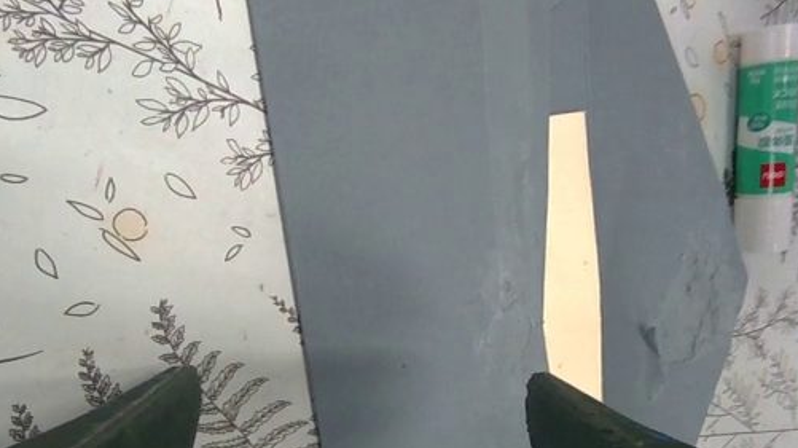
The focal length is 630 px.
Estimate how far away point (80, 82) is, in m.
0.130
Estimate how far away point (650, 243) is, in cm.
22.8
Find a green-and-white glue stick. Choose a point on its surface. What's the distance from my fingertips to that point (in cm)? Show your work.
Where the fingertips would meet: at (359, 386), depth ≈ 14.9 cm
Green-and-white glue stick: at (771, 50), depth ≈ 22.2 cm
Ahead = object depth - fingertip depth = 22.2 - 14.9 = 7.3 cm
Right of the fingertips ≈ 14.7 cm
Down from the fingertips ≈ -11.1 cm
Total distance = √(ahead² + right² + down²) = √(7.3² + 14.7² + (-11.1)²) = 19.8 cm
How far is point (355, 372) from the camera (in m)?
0.175
